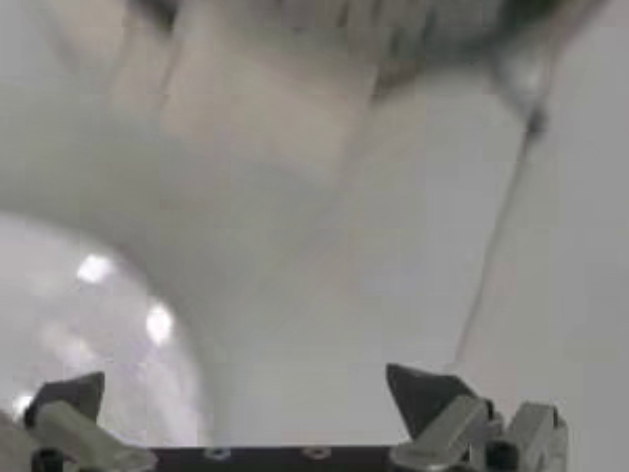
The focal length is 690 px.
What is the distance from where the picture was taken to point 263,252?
19.12 inches

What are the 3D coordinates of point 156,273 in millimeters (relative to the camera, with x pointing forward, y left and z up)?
(445, 105, -25)

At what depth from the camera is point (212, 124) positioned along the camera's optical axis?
256 mm

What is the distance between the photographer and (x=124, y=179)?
43.1 centimetres

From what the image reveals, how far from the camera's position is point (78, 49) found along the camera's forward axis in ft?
1.345

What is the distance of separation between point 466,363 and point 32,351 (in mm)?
345

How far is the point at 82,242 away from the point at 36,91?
0.097 metres

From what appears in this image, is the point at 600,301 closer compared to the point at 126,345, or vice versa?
the point at 126,345

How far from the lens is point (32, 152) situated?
0.399 metres

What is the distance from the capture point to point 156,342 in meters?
0.428

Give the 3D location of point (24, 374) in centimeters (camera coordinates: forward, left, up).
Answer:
(39.9, 17.6, -8.4)

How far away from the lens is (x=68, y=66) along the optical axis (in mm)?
407

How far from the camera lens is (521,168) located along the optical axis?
0.603 metres

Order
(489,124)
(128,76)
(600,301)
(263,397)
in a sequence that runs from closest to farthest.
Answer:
(128,76)
(263,397)
(489,124)
(600,301)

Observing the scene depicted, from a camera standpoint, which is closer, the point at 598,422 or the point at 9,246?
the point at 9,246

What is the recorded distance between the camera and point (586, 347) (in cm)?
64.8

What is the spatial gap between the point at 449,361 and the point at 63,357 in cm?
31.1

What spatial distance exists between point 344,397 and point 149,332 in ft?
0.567

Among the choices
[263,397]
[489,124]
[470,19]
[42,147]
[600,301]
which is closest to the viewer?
[470,19]

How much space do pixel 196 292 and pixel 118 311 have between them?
0.061m

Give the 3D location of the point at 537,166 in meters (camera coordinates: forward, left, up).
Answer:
(0.610, -0.184, 0.058)

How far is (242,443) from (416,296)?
177 millimetres

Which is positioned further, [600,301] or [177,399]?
[600,301]
